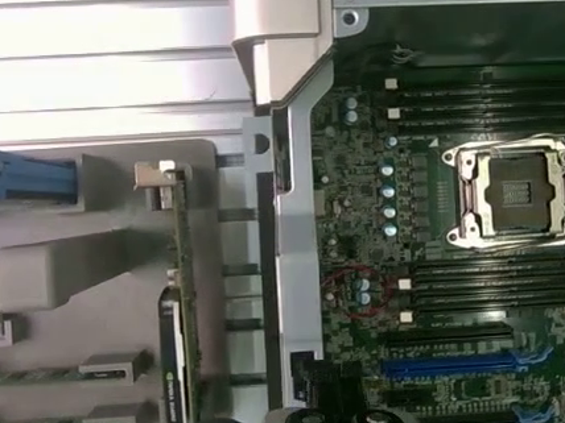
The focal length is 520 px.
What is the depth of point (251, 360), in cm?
37.6
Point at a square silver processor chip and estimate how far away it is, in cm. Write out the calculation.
Location: (518, 197)
Edges: (512, 140), (518, 246)
Size in pixels = √((518 − 512)² + (246 − 140)²) = 106 px
True size ≈ 7.4 cm
Distance from the camera = focal length × true size / size in pixels = 520 × 7.4 / 106 = 36.3 cm
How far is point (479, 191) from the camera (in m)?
0.357
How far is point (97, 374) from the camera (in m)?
0.346
